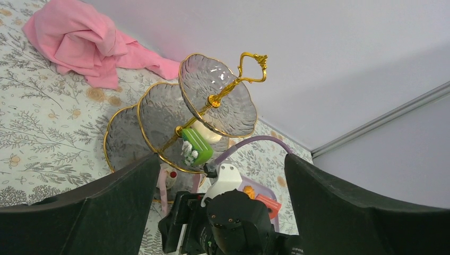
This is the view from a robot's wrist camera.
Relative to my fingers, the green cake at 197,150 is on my left.
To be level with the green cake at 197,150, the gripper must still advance 14.5 cm.
